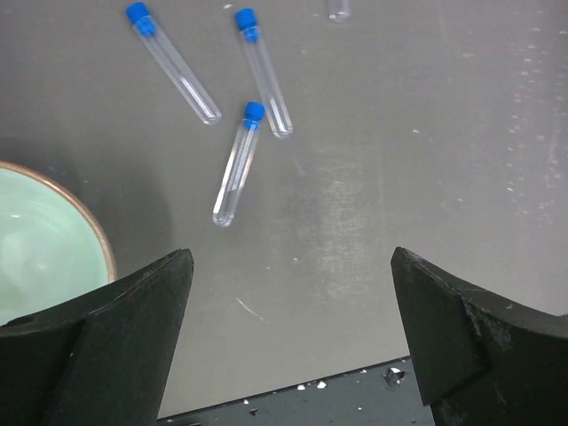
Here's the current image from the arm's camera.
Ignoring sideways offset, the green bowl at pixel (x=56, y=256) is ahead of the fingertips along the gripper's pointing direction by 1.1 inches.
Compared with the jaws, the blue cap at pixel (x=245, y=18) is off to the left.
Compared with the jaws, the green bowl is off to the left.
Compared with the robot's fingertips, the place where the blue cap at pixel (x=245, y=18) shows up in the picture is higher.
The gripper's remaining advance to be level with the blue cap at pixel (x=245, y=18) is 6.5 inches.
